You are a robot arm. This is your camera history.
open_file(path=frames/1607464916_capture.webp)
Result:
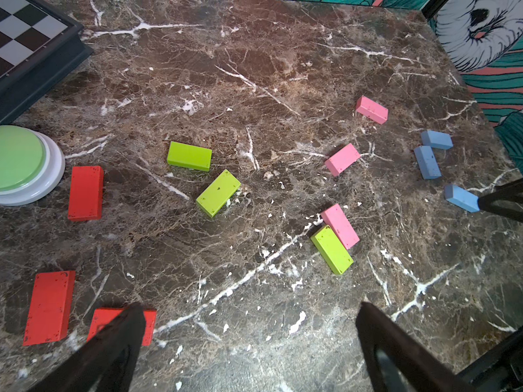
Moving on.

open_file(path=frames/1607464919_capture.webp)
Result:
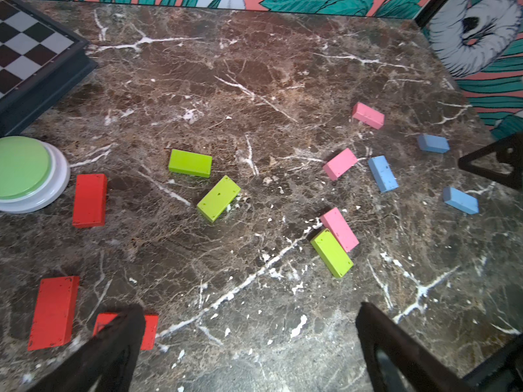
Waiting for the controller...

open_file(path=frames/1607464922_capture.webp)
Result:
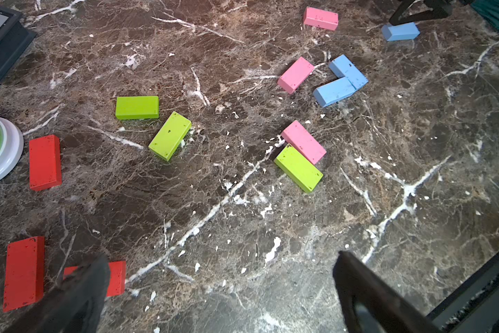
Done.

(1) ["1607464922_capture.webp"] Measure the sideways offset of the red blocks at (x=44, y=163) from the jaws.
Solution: 21.8 cm to the left
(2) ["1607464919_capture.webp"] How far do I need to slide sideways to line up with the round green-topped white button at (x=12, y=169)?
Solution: 26.3 cm to the left
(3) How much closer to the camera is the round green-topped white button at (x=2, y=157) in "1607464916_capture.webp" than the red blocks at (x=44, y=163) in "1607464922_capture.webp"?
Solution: 5.6 cm
